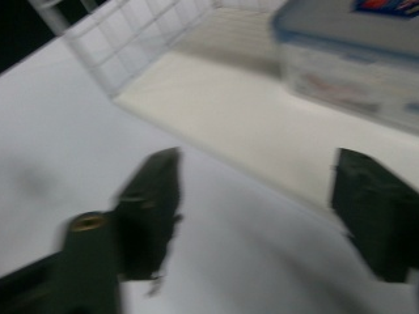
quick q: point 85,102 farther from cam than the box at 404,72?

yes

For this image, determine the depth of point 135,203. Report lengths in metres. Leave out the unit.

0.068

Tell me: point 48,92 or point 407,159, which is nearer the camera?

point 407,159

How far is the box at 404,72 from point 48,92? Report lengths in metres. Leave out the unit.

0.346

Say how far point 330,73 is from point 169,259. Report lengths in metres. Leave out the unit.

0.141

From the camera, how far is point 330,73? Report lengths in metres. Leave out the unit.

0.156

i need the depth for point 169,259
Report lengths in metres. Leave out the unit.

0.167

